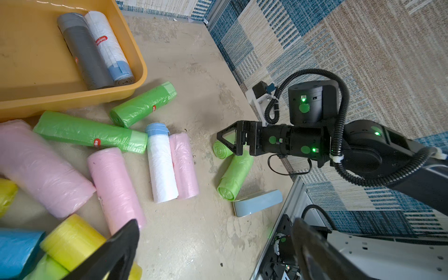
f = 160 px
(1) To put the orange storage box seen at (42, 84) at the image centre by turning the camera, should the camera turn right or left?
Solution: left
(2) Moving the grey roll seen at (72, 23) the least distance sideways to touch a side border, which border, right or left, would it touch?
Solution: left
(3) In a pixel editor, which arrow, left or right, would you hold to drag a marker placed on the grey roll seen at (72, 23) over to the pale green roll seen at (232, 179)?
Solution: right
